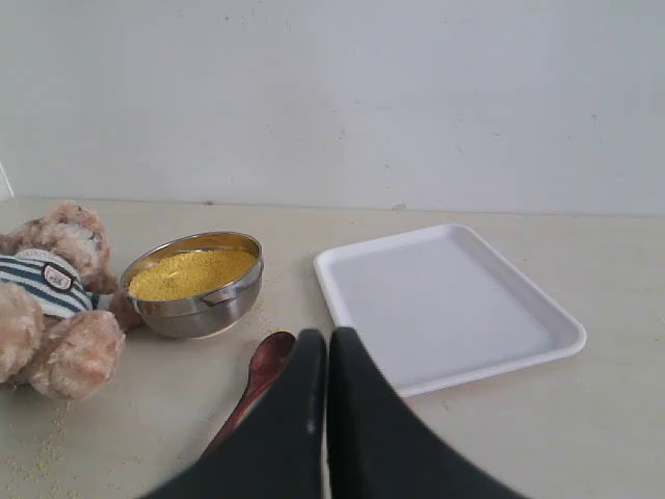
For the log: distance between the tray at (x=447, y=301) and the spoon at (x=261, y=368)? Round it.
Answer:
19 centimeters.
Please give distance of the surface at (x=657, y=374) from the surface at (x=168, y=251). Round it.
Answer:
46 centimeters.
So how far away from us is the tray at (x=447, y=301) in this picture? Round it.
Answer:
51 centimeters.
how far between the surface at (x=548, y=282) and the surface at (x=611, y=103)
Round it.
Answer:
21 centimeters.
